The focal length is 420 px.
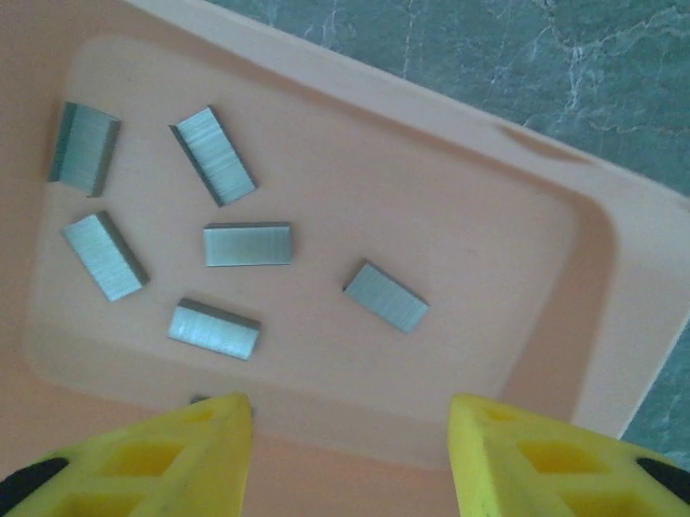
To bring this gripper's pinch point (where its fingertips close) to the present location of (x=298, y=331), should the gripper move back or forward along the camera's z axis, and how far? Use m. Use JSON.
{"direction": "forward", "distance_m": 0.053}

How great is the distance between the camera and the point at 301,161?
0.128 meters

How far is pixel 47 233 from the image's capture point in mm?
129

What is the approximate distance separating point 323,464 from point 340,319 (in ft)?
0.204

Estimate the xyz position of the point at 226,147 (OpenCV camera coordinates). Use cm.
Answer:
(-3.6, -3.2, 12.4)

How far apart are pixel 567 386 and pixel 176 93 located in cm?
17.3

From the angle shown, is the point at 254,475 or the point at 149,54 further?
the point at 254,475

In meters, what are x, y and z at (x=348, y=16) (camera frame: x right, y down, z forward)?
(0.000, -0.068, 0.119)

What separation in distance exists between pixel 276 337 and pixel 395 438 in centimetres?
6.3

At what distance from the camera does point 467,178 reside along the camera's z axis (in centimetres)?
13.4

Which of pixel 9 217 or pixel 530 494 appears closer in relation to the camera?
pixel 530 494

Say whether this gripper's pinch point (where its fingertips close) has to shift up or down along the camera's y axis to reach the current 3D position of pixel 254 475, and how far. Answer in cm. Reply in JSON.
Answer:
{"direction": "down", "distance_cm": 4.9}

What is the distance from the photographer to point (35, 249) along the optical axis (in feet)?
0.428

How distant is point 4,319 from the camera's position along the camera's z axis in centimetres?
13.6

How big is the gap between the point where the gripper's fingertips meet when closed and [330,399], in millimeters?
65

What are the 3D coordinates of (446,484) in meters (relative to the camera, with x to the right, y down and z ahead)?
(0.040, 0.094, 0.172)

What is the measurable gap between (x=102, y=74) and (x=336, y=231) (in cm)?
8.1

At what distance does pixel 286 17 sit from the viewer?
0.385ft

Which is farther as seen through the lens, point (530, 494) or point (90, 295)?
point (90, 295)

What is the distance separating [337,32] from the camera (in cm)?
12.0

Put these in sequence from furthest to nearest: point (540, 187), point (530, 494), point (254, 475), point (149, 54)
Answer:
point (254, 475), point (540, 187), point (149, 54), point (530, 494)

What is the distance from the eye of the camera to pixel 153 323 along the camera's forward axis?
0.141 meters

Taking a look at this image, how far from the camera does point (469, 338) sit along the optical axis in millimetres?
153

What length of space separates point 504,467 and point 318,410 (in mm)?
104

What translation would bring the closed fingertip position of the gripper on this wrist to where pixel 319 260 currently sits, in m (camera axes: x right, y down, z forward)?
(-0.010, -0.034, 0.046)

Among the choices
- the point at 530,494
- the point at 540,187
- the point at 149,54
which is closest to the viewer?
the point at 530,494

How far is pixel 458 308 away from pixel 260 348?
0.233 feet
